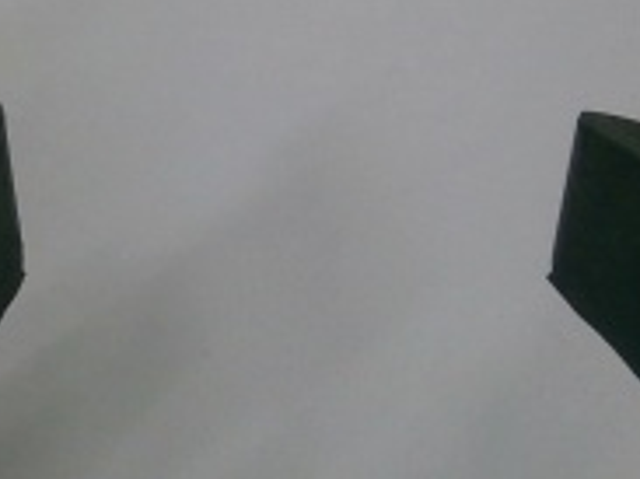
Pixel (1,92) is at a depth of 151mm.
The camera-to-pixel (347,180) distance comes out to 168mm.
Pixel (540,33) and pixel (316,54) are 65mm apart.
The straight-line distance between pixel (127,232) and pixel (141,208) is 6mm.
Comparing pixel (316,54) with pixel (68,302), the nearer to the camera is pixel (68,302).
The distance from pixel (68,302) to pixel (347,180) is 65mm.
